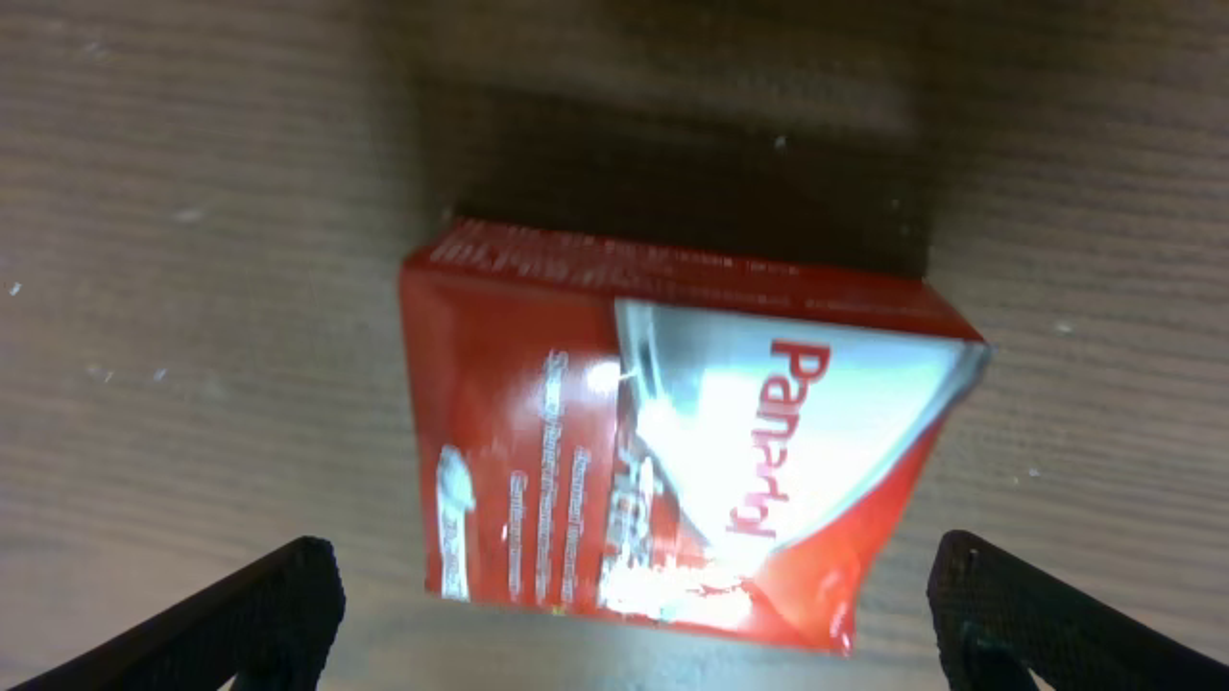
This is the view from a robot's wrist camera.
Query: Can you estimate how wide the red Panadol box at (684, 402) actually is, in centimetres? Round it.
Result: 8 cm
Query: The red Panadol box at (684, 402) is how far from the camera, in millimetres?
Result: 91 mm
